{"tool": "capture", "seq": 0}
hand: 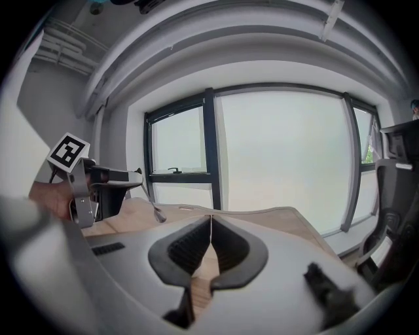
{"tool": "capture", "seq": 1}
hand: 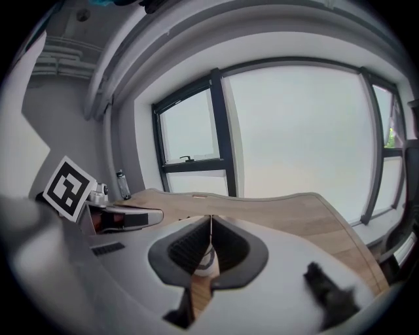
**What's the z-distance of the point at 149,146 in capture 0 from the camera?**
1166 mm.

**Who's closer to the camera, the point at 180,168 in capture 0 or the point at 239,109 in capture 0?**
The point at 239,109 in capture 0.

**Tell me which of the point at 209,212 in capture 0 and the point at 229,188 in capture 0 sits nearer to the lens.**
The point at 209,212 in capture 0.

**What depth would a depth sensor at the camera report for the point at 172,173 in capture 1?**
1246 mm.

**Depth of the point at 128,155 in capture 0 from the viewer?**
937 mm.

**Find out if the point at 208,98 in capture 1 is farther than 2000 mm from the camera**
No.

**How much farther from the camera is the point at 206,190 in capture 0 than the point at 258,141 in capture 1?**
232 mm.

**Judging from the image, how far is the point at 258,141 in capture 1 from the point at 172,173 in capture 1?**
1061 mm.

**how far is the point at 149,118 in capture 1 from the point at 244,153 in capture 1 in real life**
1241 mm.

